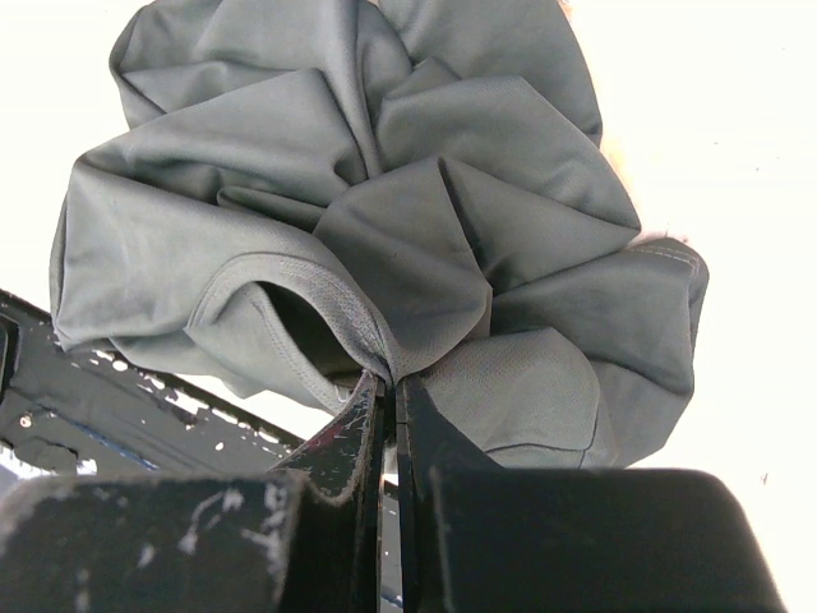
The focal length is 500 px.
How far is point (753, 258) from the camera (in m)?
0.222
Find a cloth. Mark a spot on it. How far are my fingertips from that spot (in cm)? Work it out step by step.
Where the fingertips would meet: pixel (395, 379), depth ≈ 14.9 cm
Cloth: pixel (347, 188), depth ≈ 21.2 cm
Ahead = object depth - fingertip depth = 21.2 - 14.9 = 6.3 cm
Right of the fingertips ≈ -2.2 cm
Down from the fingertips ≈ -7.2 cm
Total distance = √(ahead² + right² + down²) = √(6.3² + (-2.2)² + (-7.2)²) = 9.8 cm
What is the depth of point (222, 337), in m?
0.215
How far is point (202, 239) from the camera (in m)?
0.198
